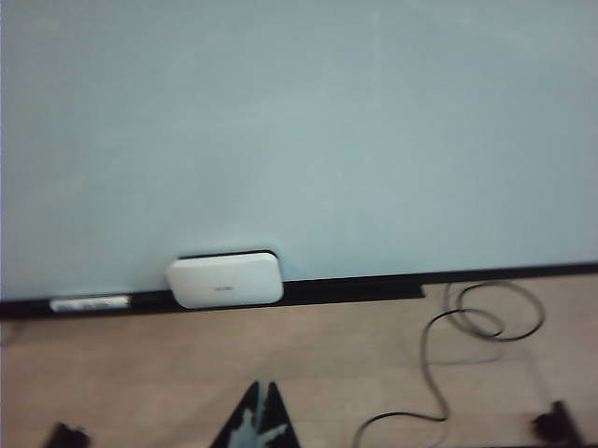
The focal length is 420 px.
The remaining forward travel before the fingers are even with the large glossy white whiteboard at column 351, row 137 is 0.33 meters.
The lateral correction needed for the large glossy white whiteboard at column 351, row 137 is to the right.
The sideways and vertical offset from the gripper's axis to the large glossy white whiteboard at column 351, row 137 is 0.05 meters right and 0.06 meters down.
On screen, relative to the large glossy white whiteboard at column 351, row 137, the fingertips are lower.
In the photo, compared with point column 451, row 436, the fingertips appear higher.
